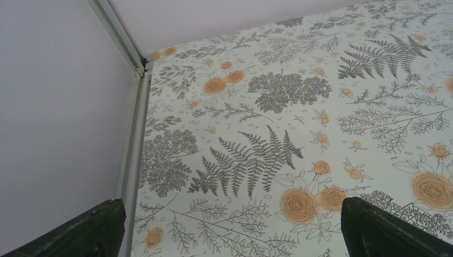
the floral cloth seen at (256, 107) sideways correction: Right 4.0 cm.
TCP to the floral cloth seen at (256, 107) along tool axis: 26.9 cm.
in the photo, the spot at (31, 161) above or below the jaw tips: Above.
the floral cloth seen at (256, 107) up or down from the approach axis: Down.
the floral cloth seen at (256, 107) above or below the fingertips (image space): Above.
